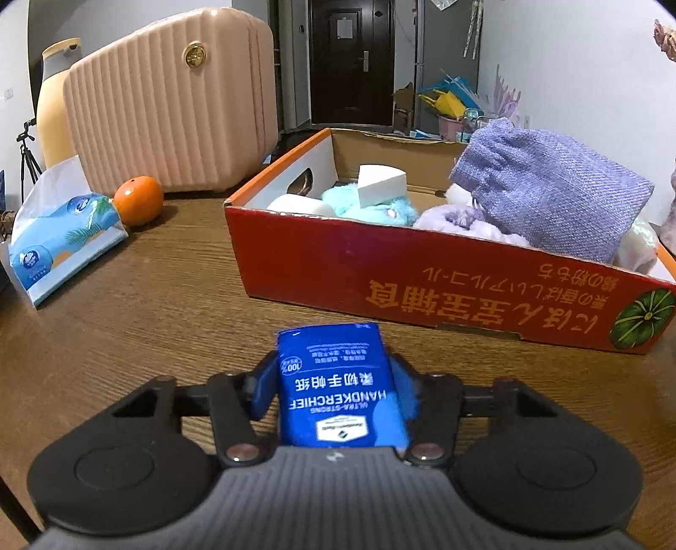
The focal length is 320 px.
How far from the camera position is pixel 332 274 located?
182 millimetres

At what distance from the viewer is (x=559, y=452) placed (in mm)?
48

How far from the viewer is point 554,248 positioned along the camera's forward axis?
0.17 meters

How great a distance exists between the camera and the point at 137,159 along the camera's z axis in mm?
326

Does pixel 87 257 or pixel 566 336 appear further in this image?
pixel 87 257

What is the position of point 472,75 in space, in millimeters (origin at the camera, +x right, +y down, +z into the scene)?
(1174, -1784, 2102)

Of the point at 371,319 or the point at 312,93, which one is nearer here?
the point at 371,319

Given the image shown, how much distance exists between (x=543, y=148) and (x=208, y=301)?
0.25 meters

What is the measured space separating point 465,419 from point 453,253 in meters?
0.09

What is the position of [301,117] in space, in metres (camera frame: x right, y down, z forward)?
(-0.481, -2.274, 3.920)

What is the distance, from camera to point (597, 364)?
0.511 feet

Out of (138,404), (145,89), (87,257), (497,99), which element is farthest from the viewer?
(497,99)

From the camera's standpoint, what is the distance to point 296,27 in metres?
2.98

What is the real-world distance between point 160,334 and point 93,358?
2.25 inches

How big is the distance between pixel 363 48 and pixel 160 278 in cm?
454.6

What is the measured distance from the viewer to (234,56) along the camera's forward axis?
0.26 meters

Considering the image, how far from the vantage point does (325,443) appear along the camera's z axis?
0.341 ft

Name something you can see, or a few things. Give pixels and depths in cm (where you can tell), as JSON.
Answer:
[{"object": "red cardboard box", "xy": [422, 279], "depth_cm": 16.7}, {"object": "purple knit pouch", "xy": [549, 190], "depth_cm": 15.6}, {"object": "tabletop", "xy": [148, 305], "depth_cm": 21.1}, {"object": "tissue packet", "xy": [63, 228]}, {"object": "white foam wedge", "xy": [380, 183], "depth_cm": 23.3}, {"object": "blue handkerchief pack", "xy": [338, 389], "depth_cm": 12.0}]
